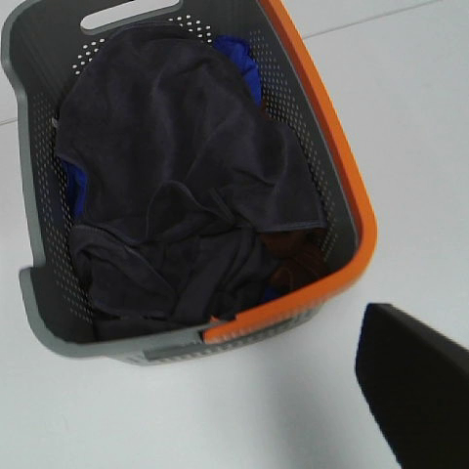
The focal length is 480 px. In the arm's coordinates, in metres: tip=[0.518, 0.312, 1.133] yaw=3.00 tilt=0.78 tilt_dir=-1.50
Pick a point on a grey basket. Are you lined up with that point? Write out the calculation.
Grey basket: pixel (39, 323)
Going straight down, the gripper lands at: (241, 397)
Offset right in the picture ≈ -0.131 m
Offset up in the picture ≈ 0.043 m
Picture right, in the arm's axes = (cos(yaw), sin(yaw)) = (cos(3.00), sin(3.00)) = (-0.990, 0.141)
Picture up, in the arm's axes = (-sin(yaw), cos(yaw)) = (-0.141, -0.990)
Move = offset right × picture right + offset up × picture up = -0.131 × (-0.990, 0.141) + 0.043 × (-0.141, -0.990) = (0.124, -0.061) m
Goal = tip + move = (0.518, 0.312) + (0.124, -0.061) = (0.642, 0.251) m
Length of the move = √(0.124² + (-0.061)²) = 0.138 m
Lined up (within 0.02 m)? 0.138 ≥ 0.02, so no
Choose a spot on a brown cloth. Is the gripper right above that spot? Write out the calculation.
Brown cloth: pixel (298, 256)
Going straight down, the gripper lands at: (241, 397)
Offset right in the picture ≈ 0.063 m
Offset up in the picture ≈ 0.123 m
Picture right, in the arm's axes = (cos(yaw), sin(yaw)) = (cos(3.00), sin(3.00)) = (-0.990, 0.141)
Picture up, in the arm's axes = (-sin(yaw), cos(yaw)) = (-0.141, -0.990)
Move = offset right × picture right + offset up × picture up = 0.063 × (-0.990, 0.141) + 0.123 × (-0.141, -0.990) = (-0.080, -0.113) m
Goal = tip + move = (0.518, 0.312) + (-0.080, -0.113) = (0.438, 0.199) m
Length of the move = √((-0.080)² + (-0.113)²) = 0.138 m
Lined up (within 0.02 m)? 0.138 ≥ 0.02, so no
